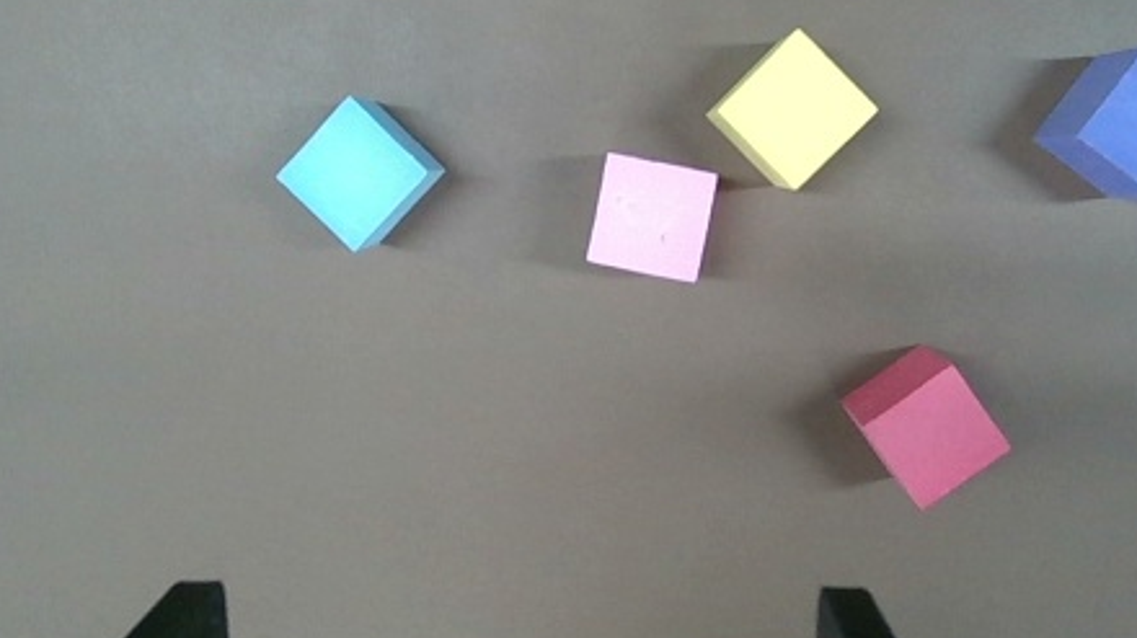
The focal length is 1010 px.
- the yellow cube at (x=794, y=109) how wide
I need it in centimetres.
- 6.5 centimeters
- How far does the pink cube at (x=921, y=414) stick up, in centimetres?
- 6.1 centimeters
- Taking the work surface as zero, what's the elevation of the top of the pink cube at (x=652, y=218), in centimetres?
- 6.2 centimeters
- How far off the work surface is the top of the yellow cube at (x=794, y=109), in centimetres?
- 6.3 centimeters
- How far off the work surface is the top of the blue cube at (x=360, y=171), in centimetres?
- 6.1 centimeters
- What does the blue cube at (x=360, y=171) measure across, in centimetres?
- 6.5 centimeters
